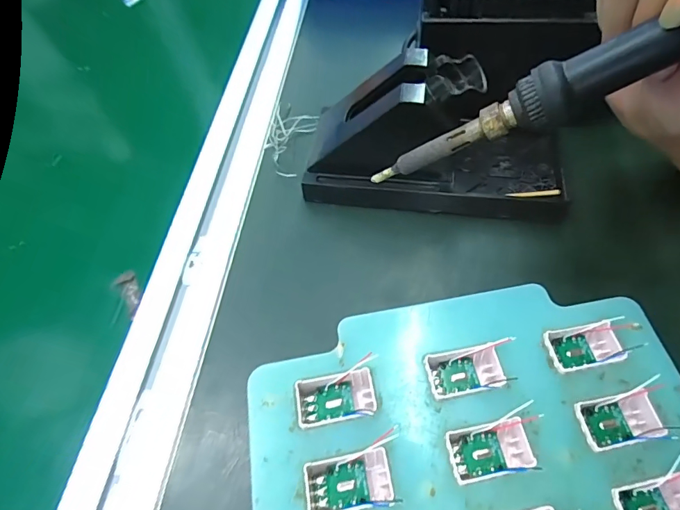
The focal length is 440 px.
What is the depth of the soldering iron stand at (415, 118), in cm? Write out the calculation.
Edges: (303, 173), (566, 196)
Real size: about 15.0 cm
Size in the image = sqrt((566 - 303)^2 + (196 - 173)^2) = 264 px
Distance = focal length * real size / size in the image = 440 * 15.0 / 264 = 25.0 cm
